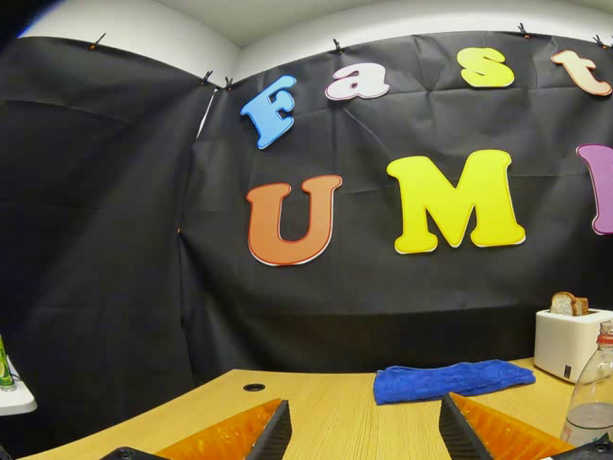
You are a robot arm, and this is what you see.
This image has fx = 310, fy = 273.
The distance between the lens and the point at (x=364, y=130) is 817 mm.
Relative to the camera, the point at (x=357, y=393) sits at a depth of 486 mm.
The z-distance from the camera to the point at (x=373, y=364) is 621 mm.
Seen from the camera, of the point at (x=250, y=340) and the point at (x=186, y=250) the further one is the point at (x=186, y=250).
